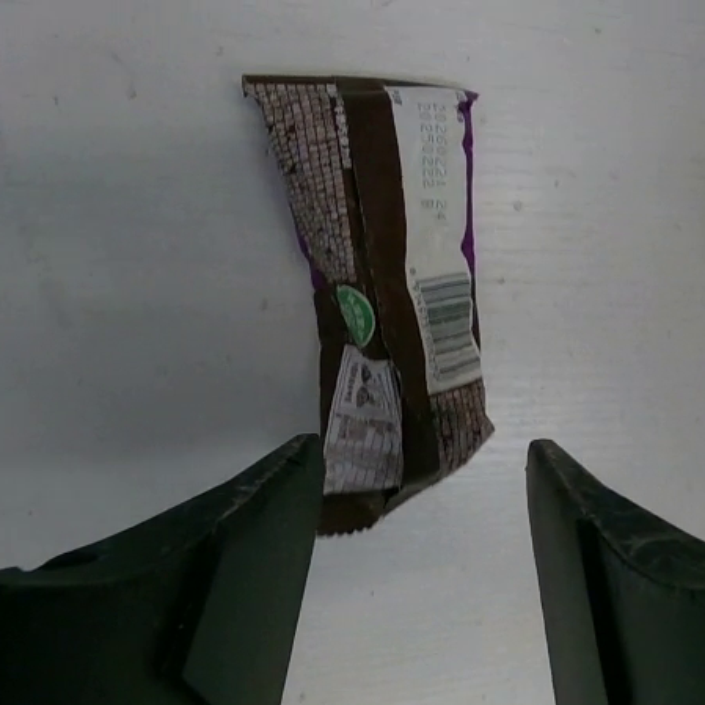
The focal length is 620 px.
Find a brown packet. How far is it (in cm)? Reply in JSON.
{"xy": [387, 299], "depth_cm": 15.9}
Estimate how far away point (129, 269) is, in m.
0.166
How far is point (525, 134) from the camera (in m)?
0.183
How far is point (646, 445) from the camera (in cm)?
22.1
